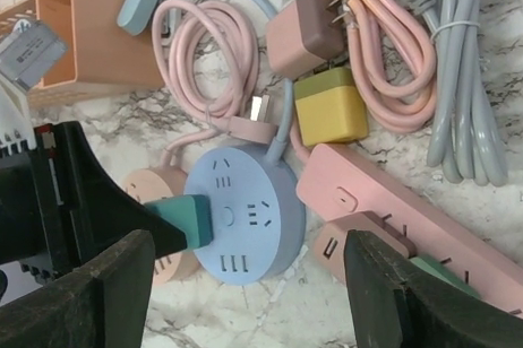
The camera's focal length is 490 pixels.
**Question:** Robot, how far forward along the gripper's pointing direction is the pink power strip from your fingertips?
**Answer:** That'd be 11.2 cm.

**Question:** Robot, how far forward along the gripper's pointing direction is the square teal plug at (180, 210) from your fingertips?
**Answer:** That'd be 13.6 cm.

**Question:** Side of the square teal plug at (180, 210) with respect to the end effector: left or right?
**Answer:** Left, as far as I can tell.

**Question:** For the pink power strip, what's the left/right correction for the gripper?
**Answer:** My estimate is 5.3 cm to the right.

